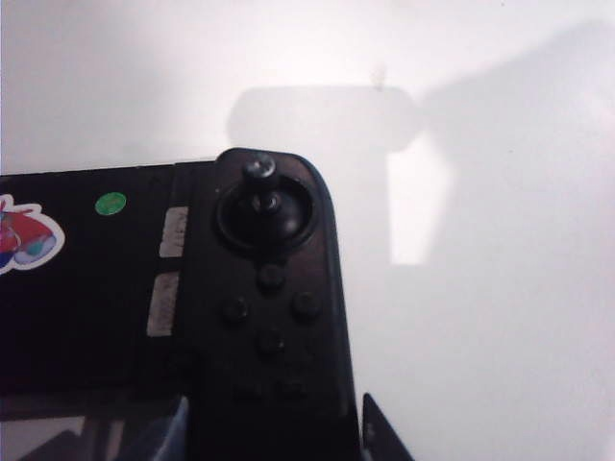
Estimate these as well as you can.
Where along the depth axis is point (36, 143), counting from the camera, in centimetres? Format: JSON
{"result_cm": 19.3}
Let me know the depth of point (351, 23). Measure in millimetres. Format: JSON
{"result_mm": 223}
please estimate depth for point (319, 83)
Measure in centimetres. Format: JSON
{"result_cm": 20.4}
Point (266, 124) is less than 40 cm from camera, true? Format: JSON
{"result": true}
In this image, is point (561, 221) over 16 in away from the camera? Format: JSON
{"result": false}
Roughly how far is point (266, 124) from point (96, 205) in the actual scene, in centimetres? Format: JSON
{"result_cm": 8.0}
